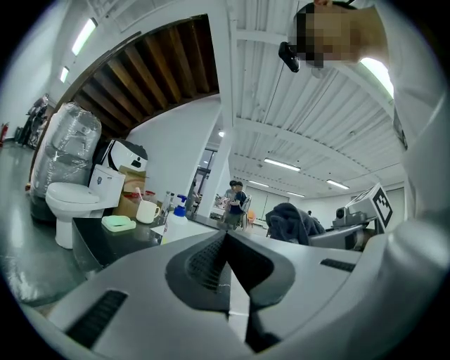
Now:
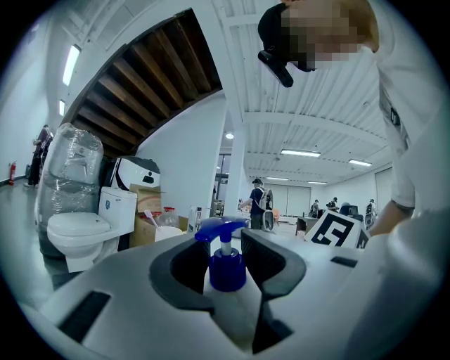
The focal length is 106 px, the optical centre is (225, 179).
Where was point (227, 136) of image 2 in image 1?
[220, 133]
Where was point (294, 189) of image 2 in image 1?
[273, 196]
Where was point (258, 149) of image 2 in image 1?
[244, 153]
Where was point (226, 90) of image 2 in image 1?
[222, 95]
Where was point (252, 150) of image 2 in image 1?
[238, 152]
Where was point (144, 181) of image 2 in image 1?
[132, 165]
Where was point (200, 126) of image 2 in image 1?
[191, 123]
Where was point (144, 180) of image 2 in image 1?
[132, 164]
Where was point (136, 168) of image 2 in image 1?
[127, 152]
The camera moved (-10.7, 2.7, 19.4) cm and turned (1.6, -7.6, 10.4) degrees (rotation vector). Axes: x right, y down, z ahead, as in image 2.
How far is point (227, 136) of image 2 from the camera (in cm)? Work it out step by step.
Same point in image 1: (220, 133)
Lens distortion: small
Without the rotation = (220, 133) rotated by (-1.6, 7.6, -10.4) degrees = (226, 137)
Parallax in x = 226 - 227 = -1 px, too small to triangulate
Depth: about 330.9 cm
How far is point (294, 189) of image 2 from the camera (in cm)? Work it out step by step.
Same point in image 1: (273, 196)
Lens distortion: too large to triangulate
Depth: about 486.2 cm
